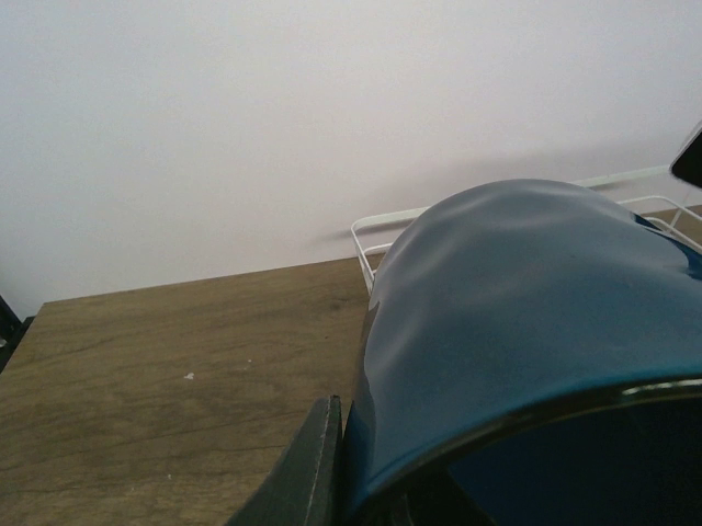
Comparing how far pixel (x=552, y=361) and pixel (x=72, y=448) are from the camera, the farther is pixel (x=72, y=448).
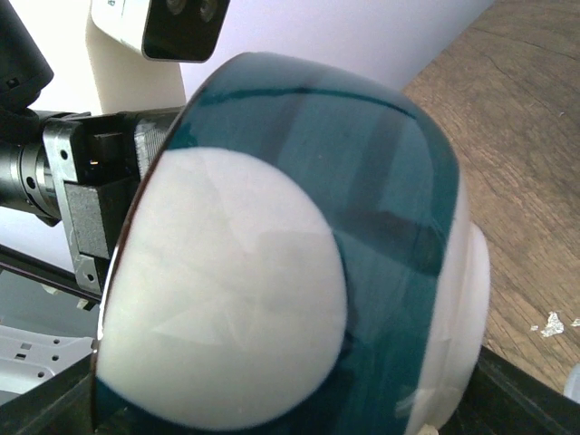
Comparing how far pixel (x=519, y=250) and pixel (x=428, y=250) are from the camera, the farther is pixel (x=519, y=250).
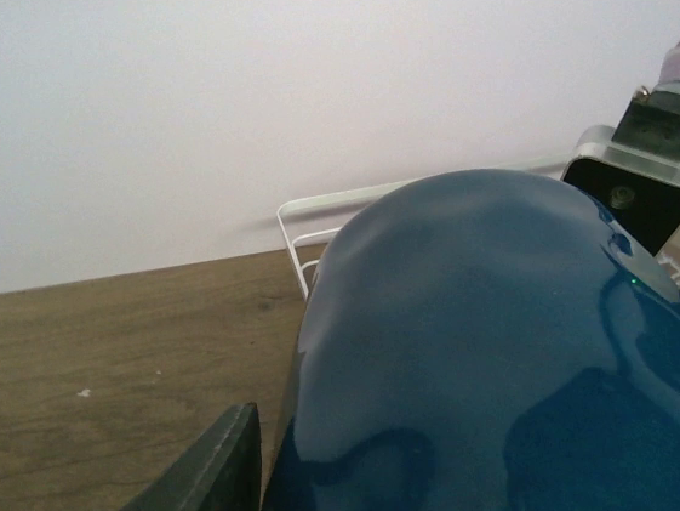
Comparing how far pixel (x=113, y=352) and pixel (x=452, y=140) are from the camera, the farther is pixel (x=452, y=140).
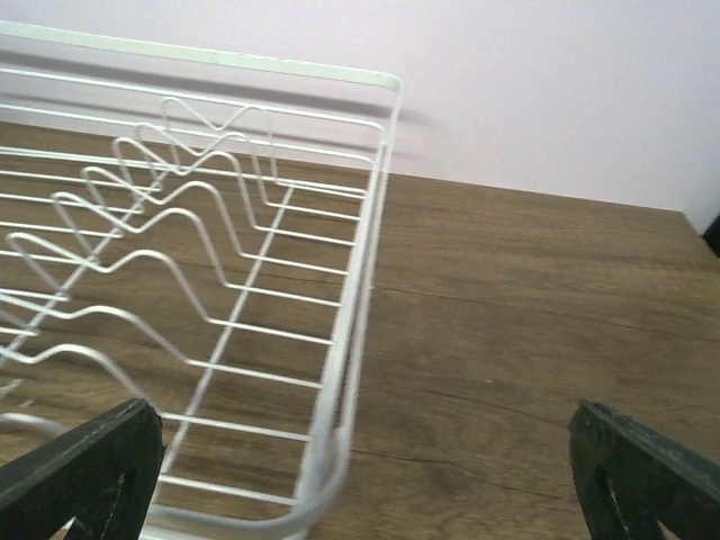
Comparing how far pixel (x=673, y=461) and pixel (x=29, y=442) are from the camera, the farther is pixel (x=29, y=442).
